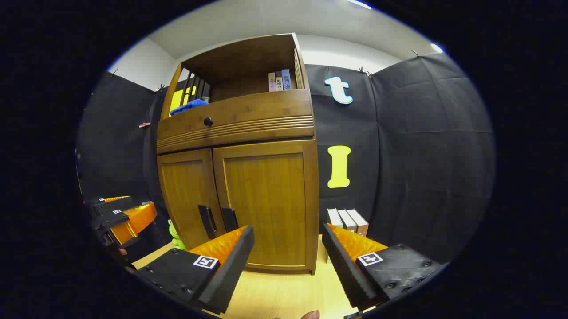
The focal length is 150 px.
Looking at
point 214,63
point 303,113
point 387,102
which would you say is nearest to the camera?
point 303,113

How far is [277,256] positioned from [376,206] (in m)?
0.948

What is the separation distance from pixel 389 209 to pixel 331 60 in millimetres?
1475

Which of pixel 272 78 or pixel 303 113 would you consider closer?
pixel 303 113

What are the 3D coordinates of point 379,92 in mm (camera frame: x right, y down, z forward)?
(772, -658, 842)

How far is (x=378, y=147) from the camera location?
927 mm

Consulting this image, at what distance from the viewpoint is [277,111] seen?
0.349 m

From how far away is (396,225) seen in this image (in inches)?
27.17

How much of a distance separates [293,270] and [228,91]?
1076 mm

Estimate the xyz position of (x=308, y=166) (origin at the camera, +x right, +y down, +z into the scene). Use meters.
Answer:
(0.058, 0.010, 0.352)

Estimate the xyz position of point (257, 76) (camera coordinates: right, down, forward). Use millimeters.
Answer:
(-171, -599, 712)

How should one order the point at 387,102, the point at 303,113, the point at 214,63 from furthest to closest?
the point at 387,102, the point at 214,63, the point at 303,113

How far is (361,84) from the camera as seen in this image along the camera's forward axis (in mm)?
903

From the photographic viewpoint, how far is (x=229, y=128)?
0.354 meters

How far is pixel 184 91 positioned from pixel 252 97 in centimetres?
45.6

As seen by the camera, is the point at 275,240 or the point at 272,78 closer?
the point at 275,240

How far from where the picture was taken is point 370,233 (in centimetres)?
94.6

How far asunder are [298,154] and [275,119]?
0.388 feet

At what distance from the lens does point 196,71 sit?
20.05 inches

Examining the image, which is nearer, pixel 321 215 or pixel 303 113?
pixel 303 113

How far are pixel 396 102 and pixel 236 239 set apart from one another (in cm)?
117.5

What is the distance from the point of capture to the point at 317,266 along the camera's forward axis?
41.6 cm

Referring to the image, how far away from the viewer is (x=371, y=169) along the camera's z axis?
3.078 ft
